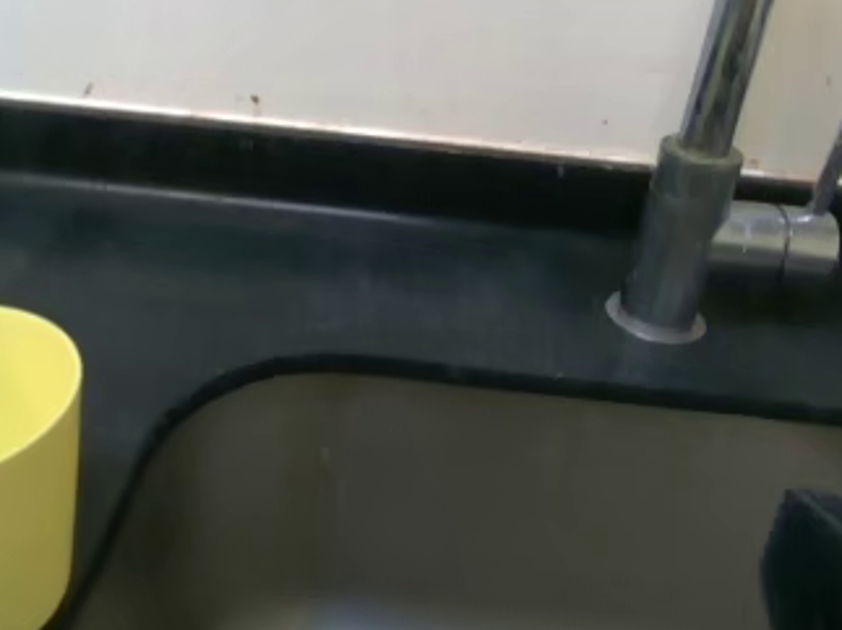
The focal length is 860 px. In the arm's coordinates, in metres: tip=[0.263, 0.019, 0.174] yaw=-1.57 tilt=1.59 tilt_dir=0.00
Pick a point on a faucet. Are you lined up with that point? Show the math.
Faucet: at (707, 232)
Going straight down, the gripper lands: below the picture
Offset right in the picture ≈ 0.156 m
Offset up in the picture ≈ 0.263 m
Picture right, in the arm's axes = (cos(yaw), sin(yaw)) = (cos(-1.57), sin(-1.57)) = (0.001, -1.000)
Picture up, in the arm's axes = (-sin(yaw), cos(yaw)) = (1.000, 0.001)
Move = offset right * picture right + offset up * picture up = 0.156 * (0.001, -1.000) + 0.263 * (1.000, 0.001) = (0.263, -0.156) m
Goal = tip + move = (0.263, 0.019) + (0.263, -0.156) = (0.526, -0.137) m
Distance to move = sqrt(0.263^2 + (-0.156)^2) = 0.306 m
Lined up (within 0.02 m)? 0.306 >= 0.02, so no
